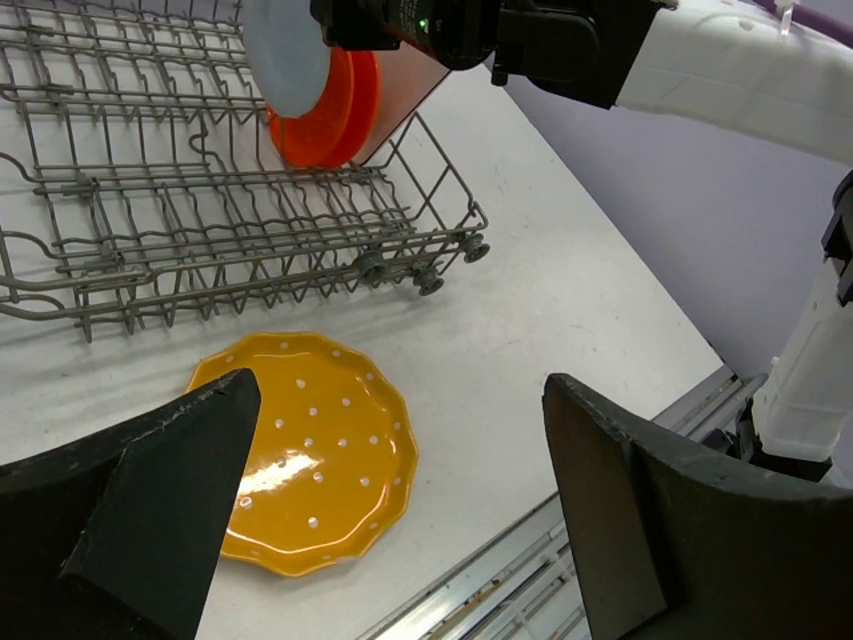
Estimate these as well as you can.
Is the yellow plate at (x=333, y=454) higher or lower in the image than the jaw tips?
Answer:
lower
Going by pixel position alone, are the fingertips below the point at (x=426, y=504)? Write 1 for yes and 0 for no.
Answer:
0
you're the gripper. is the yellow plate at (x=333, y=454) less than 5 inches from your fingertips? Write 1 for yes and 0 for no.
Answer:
0
